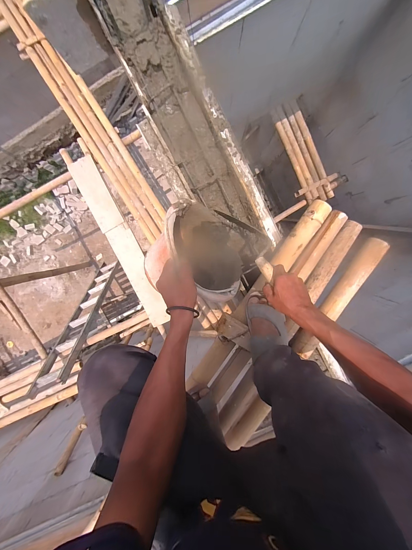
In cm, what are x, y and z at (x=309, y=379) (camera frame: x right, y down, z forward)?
(12.0, 12.0, 25.1)

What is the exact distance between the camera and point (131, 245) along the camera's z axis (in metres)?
2.23

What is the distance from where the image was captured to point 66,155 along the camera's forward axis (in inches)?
80.55

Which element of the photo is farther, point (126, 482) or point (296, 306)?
point (296, 306)

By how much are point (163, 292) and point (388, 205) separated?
218.5 cm

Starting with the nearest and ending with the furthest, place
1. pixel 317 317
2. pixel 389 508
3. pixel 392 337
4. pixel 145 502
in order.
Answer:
1. pixel 389 508
2. pixel 145 502
3. pixel 317 317
4. pixel 392 337

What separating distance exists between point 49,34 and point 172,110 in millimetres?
431

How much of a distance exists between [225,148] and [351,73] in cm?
172.6

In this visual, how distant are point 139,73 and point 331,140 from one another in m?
2.12

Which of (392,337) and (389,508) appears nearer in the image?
(389,508)

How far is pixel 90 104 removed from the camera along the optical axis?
1966 mm

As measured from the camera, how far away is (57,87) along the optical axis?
1901 millimetres

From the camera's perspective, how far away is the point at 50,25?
0.62m

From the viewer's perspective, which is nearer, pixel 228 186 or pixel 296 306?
pixel 296 306

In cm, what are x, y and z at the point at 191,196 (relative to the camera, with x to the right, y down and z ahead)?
(-4.1, -22.4, 61.8)

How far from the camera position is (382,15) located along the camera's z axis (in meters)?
1.19

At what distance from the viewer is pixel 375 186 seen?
184.1cm

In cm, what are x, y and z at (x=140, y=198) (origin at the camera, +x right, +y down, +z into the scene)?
(-61.9, -72.5, 205.5)

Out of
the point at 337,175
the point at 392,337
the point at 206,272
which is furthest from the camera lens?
the point at 337,175

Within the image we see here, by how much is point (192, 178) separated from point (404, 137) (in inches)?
65.84

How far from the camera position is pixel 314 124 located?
206.3 cm

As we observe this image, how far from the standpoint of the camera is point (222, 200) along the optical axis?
659 millimetres

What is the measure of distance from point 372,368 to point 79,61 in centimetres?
118.9
